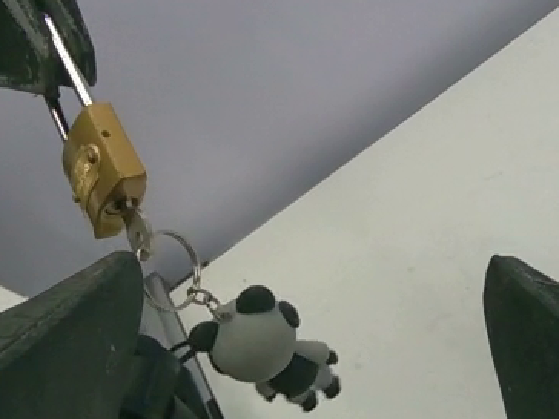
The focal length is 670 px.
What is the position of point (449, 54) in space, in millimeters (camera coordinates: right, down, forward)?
(243, -221, 929)

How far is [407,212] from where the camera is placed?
0.763 m

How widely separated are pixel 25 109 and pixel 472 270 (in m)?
0.510

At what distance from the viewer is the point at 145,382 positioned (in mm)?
583

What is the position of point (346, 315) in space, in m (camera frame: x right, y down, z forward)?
(0.071, 0.111, 0.702)

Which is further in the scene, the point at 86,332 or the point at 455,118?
the point at 455,118

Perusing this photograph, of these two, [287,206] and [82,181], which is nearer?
[82,181]

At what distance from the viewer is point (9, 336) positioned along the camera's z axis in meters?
0.097

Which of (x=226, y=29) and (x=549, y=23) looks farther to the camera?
(x=549, y=23)

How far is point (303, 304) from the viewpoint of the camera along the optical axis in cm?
74.5

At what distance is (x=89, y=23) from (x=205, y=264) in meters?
0.347

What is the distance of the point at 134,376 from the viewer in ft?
1.919

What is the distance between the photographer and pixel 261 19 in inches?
31.66

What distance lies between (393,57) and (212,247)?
1.173 ft

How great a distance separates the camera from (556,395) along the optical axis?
103 mm

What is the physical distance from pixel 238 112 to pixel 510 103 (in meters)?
0.340

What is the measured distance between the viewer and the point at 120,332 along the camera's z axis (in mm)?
136

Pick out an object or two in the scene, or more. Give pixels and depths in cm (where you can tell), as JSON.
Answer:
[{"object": "panda charm", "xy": [263, 346]}, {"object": "key", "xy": [135, 227], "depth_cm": 19.1}]
